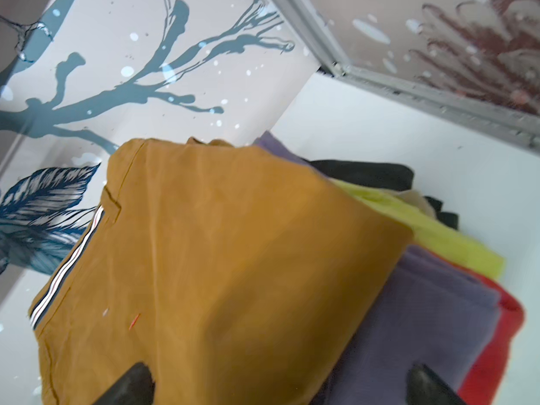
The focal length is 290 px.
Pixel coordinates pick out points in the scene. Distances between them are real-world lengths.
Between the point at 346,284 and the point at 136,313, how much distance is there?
14.1 cm

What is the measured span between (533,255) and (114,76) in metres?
0.580

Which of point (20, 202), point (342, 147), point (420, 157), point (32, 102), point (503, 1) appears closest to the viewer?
point (503, 1)

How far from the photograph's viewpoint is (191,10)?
489 millimetres

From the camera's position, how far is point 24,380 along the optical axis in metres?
0.676

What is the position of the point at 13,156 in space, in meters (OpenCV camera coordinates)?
(-0.422, -0.069, 0.488)

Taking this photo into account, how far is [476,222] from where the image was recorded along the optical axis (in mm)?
253

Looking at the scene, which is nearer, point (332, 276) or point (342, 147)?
point (332, 276)

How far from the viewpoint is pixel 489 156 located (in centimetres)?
26.8

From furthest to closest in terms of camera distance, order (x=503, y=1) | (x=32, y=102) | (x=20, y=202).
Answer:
(x=20, y=202) → (x=32, y=102) → (x=503, y=1)

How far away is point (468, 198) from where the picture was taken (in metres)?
0.266

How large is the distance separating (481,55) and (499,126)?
8.3 cm

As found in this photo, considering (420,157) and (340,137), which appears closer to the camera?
(420,157)

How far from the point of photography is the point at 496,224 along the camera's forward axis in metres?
0.242

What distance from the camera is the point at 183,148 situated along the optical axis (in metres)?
0.208

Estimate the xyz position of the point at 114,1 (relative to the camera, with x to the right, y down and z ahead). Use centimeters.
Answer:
(-23.1, -28.0, 44.7)

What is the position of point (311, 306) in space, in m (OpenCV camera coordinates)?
(0.016, 0.038, 0.113)

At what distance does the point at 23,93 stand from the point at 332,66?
516 millimetres

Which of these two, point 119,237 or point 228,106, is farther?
point 228,106

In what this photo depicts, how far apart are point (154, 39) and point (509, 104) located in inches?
19.90

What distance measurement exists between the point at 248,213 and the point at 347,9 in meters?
0.394

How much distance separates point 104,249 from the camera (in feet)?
0.791

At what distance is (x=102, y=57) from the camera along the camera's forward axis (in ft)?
1.554
